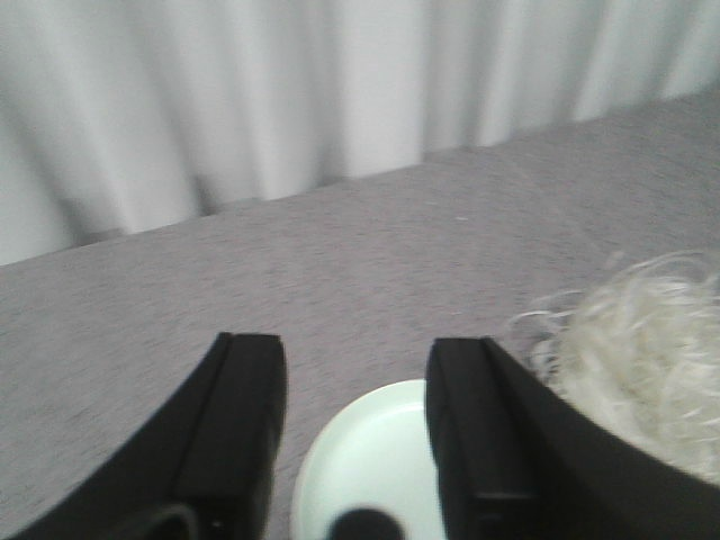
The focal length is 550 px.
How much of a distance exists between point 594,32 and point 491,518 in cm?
63.9

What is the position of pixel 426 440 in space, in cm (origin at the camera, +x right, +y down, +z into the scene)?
(4.6, 13.7, 38.9)

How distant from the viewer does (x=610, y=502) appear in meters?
0.06

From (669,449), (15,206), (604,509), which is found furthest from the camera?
(15,206)

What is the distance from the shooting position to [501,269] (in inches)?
20.05

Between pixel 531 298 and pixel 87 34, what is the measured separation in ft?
1.35

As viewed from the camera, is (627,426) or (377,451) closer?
(627,426)

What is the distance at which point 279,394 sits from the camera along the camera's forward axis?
0.10 m

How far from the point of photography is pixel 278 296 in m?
0.49

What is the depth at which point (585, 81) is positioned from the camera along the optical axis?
0.65 metres

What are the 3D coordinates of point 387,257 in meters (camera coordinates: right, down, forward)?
(0.025, 0.011, 0.522)

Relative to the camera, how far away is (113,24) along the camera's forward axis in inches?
16.58

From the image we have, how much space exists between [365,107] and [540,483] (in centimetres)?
51.5

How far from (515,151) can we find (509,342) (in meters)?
0.27

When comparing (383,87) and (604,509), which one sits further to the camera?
(383,87)

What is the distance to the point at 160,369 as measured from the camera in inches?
17.14

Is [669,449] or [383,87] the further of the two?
[383,87]

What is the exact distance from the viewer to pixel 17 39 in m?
0.42

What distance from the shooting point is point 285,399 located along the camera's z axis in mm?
106

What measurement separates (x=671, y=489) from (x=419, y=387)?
0.34m

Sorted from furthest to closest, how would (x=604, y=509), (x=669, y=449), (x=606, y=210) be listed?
(x=606, y=210) > (x=669, y=449) > (x=604, y=509)

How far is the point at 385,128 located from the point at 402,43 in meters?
0.09

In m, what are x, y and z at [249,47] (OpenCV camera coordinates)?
(-0.095, -0.167, 0.469)
